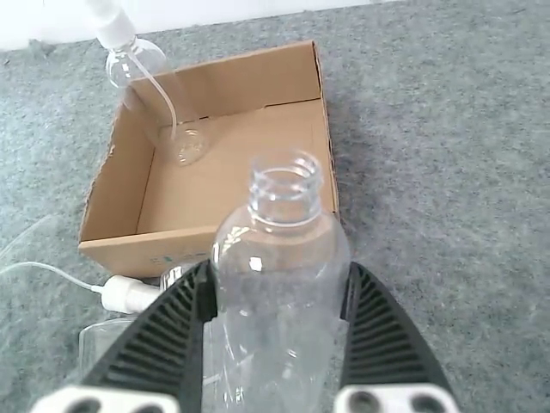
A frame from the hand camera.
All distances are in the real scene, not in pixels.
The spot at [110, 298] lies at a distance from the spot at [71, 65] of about 0.41 meters.
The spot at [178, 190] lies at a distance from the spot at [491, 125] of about 0.32 meters.
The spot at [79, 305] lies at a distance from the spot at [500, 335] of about 0.34 meters.
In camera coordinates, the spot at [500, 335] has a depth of 0.27 meters.
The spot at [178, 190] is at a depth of 0.40 meters.
